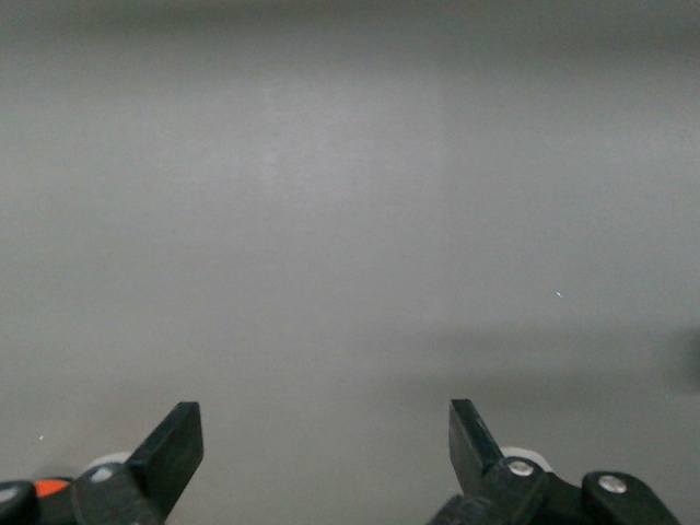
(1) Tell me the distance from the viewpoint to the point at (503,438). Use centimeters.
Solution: 52.6 centimeters
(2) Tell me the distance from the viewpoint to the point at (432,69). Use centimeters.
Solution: 49.3 centimeters
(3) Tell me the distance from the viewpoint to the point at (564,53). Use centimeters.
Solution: 47.8 centimeters
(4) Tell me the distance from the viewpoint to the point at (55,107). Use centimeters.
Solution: 53.6 centimeters
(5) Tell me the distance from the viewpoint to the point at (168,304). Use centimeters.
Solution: 54.9 centimeters
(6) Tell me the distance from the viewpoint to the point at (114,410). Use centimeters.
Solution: 57.2 centimeters
